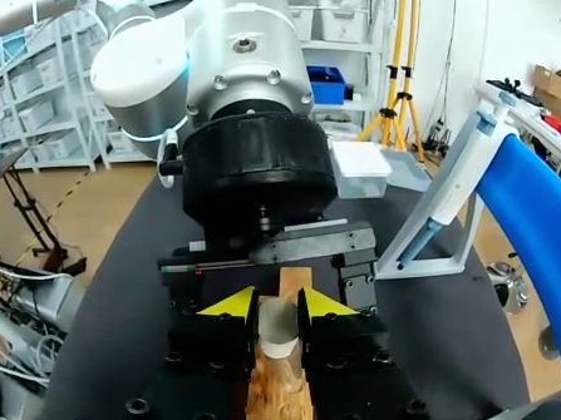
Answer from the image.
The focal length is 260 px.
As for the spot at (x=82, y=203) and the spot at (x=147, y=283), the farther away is the spot at (x=82, y=203).
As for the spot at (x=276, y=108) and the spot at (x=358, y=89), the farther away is the spot at (x=358, y=89).
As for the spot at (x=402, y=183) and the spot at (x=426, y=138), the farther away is the spot at (x=426, y=138).
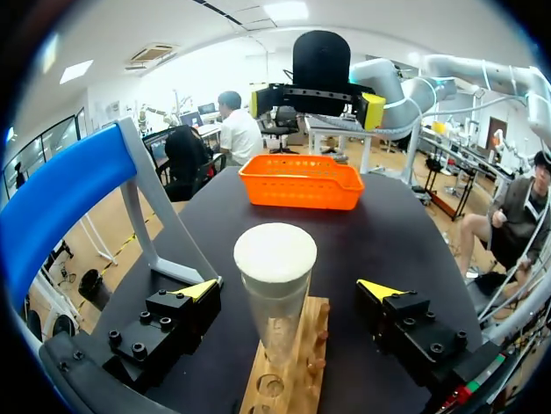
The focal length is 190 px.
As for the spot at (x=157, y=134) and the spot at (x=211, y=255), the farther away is the spot at (x=157, y=134).
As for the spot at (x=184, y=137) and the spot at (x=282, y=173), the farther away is the spot at (x=184, y=137).
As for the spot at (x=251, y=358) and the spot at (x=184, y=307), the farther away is the spot at (x=251, y=358).
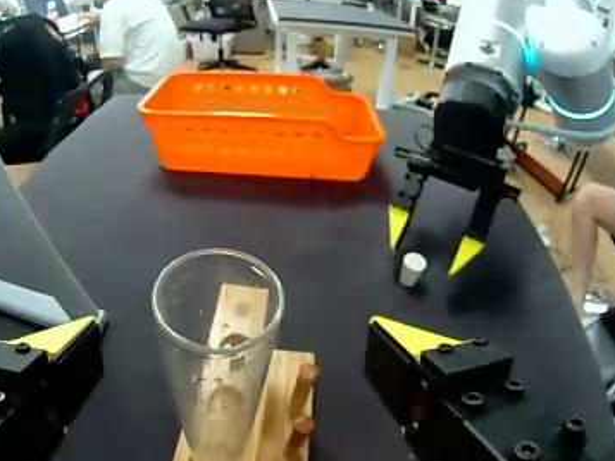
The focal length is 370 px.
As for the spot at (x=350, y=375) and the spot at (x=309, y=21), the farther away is the spot at (x=309, y=21).
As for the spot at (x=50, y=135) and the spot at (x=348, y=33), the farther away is the spot at (x=348, y=33).
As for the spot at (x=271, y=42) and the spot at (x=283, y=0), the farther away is the spot at (x=271, y=42).
